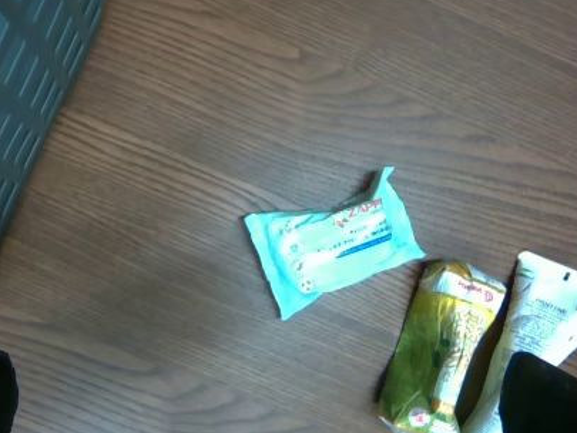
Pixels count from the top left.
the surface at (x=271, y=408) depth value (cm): 37.0
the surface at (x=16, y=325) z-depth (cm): 34.0
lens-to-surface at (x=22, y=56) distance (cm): 23.5
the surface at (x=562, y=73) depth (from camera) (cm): 43.1
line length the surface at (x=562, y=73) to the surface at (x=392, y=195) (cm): 20.6
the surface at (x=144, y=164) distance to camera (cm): 36.2
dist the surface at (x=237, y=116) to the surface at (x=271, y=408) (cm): 23.7
